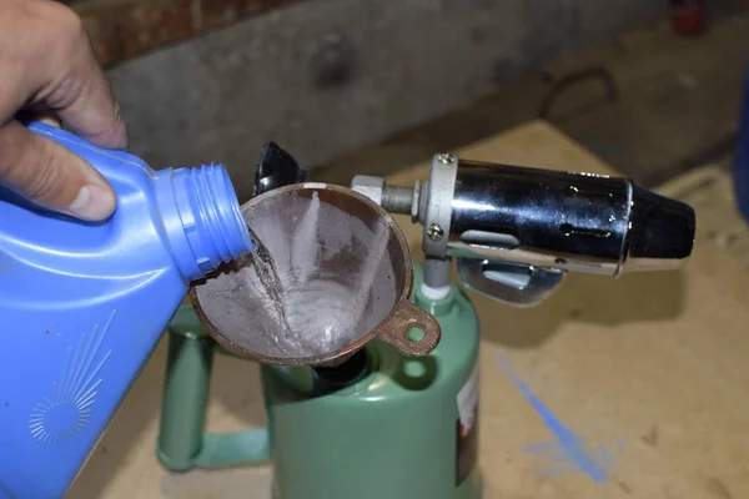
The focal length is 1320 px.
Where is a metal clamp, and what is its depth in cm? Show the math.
Position in the image: (438, 205)
Opposite edges: (432, 256), (445, 154)
Size in the image = √((445 - 432)² + (256 - 154)²) = 103 px
Actual size ≈ 5.1 cm
Depth = focal length × actual size / size in the image = 1320 × 5.1 / 103 = 65.4 cm
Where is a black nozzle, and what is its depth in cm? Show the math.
Position in the image: (658, 232)
Opposite edges: (654, 268), (662, 196)
Size in the image = √((662 - 654)² + (268 - 196)²) = 72 px
Actual size ≈ 3.6 cm
Depth = focal length × actual size / size in the image = 1320 × 3.6 / 72 = 66.0 cm
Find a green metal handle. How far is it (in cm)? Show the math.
Position in the image: (194, 406)
Opposite edges: (177, 310), (212, 467)
Size in the image = √((212 - 177)² + (467 - 310)²) = 161 px
Actual size ≈ 8.9 cm
Depth = focal length × actual size / size in the image = 1320 × 8.9 / 161 = 73.0 cm
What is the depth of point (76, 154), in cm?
59.2
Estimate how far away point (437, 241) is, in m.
0.656
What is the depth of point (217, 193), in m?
0.582
